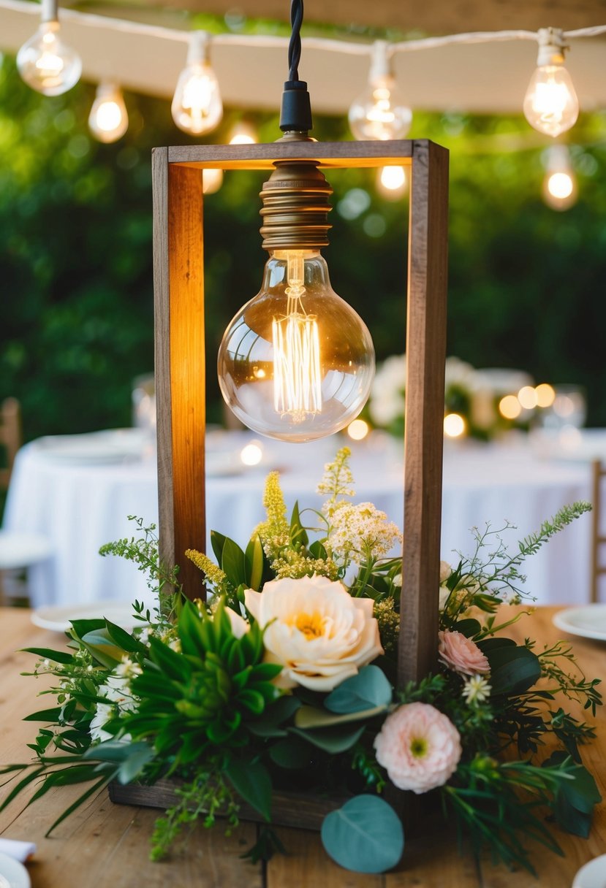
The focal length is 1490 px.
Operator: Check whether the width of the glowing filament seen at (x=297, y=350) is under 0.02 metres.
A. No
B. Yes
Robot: A
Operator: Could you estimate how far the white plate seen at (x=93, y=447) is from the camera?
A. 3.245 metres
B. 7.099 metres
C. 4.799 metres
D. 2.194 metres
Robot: A
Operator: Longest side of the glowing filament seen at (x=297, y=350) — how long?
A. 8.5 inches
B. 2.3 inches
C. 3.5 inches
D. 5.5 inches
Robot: D
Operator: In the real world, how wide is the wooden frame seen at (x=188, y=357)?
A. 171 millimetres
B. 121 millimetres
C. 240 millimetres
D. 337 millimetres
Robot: C
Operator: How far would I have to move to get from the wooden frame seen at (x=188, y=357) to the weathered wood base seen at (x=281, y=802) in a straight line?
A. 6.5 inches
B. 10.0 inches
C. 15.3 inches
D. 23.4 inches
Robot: C
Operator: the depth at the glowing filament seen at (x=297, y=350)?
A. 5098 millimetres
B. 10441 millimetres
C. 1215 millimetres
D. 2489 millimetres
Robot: C
